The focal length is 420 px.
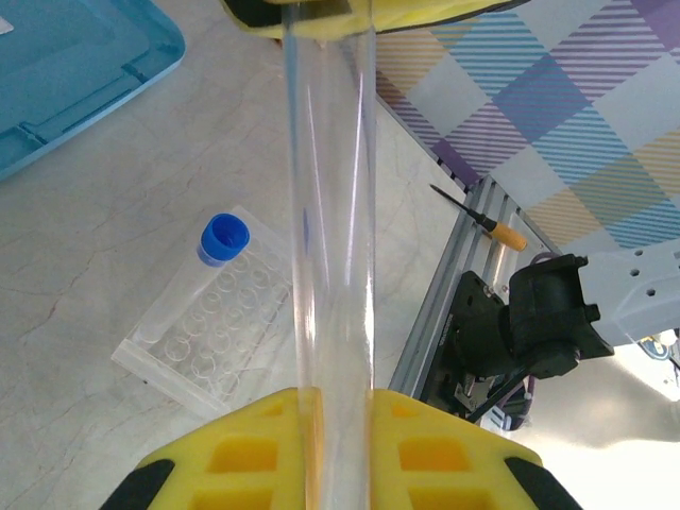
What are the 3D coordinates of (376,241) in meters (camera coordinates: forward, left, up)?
(0.439, -0.045, 0.015)

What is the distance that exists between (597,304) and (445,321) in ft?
0.522

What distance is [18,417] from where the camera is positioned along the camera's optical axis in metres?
0.222

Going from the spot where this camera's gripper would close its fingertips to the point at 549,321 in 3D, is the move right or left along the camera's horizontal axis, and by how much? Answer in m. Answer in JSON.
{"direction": "right", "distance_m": 0.169}

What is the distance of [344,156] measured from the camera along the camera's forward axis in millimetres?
81

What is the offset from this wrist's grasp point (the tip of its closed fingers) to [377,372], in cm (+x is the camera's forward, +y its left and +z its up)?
(27.9, -3.8, -6.8)

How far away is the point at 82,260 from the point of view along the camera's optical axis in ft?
0.889

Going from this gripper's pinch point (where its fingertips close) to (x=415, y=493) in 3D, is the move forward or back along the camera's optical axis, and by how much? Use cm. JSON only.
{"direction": "back", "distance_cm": 3.8}

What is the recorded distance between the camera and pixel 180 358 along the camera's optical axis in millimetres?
278

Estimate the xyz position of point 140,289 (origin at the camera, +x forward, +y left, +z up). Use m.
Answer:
(0.286, 0.133, -0.023)

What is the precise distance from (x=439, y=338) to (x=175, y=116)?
326 mm

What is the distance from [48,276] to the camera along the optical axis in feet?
0.841

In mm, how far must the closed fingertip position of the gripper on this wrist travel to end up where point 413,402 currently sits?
19

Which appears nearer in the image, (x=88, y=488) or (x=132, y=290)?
(x=88, y=488)

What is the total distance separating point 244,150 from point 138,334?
199 millimetres

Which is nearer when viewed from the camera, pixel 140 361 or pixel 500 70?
pixel 140 361

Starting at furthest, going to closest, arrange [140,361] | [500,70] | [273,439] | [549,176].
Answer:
[549,176] → [500,70] → [140,361] → [273,439]

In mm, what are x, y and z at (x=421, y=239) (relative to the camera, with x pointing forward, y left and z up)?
(484, -101, 19)

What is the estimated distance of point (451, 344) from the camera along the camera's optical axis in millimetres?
424

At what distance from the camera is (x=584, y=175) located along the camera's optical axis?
58.8 cm

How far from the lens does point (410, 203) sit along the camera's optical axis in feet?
1.646

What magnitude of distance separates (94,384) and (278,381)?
124mm

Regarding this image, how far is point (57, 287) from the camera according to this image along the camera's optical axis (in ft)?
0.843

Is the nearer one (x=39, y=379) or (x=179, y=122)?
(x=39, y=379)

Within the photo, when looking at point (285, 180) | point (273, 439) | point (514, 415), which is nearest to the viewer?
point (273, 439)

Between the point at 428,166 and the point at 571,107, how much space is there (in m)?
0.199

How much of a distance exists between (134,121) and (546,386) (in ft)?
1.751
